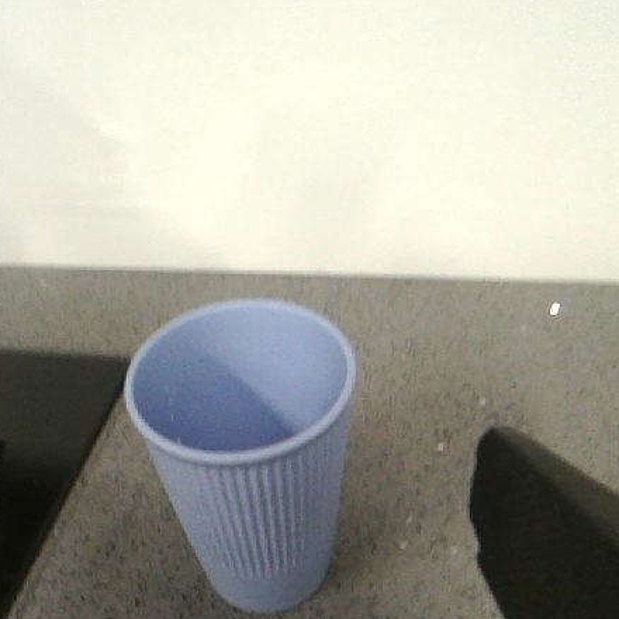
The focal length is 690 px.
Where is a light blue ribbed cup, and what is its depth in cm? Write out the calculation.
Location: (239, 391)
Edges: (206, 307), (327, 566)
Size in pixels = √((327 - 206)² + (566 - 307)²) = 286 px
Actual size ≈ 11.7 cm
Depth = focal length × actual size / size in pixels = 690 × 11.7 / 286 = 28.2 cm
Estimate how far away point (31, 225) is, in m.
0.52
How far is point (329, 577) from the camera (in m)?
0.30
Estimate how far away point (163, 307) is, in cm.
47.3
